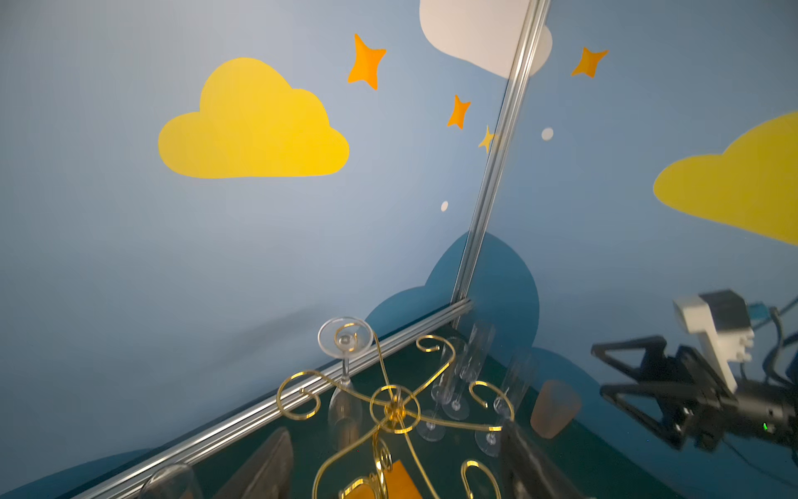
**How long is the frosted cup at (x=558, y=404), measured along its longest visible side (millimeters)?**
It's about 124 mm long.

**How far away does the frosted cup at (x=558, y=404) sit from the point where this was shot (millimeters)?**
The depth is 611 mm.

